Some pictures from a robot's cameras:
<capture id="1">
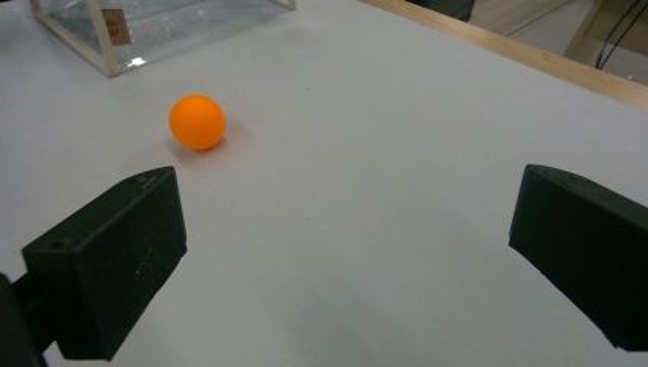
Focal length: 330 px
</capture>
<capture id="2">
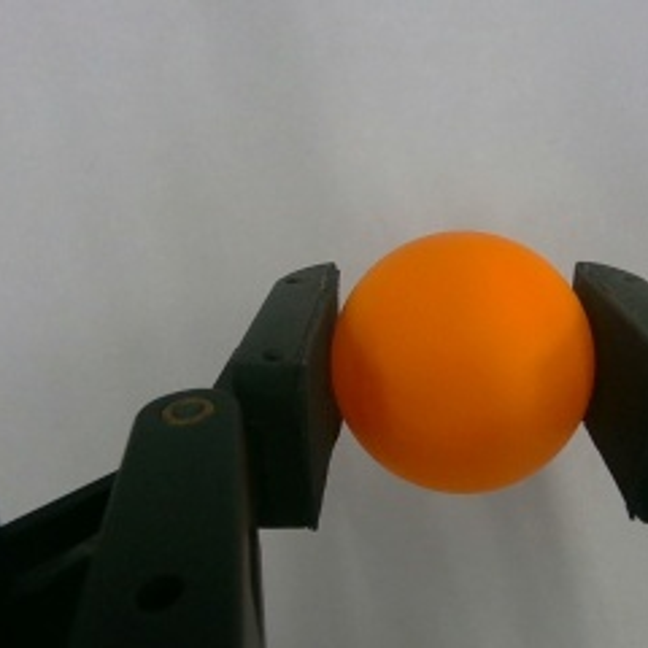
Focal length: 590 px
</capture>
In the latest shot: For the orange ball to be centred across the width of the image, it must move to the left.
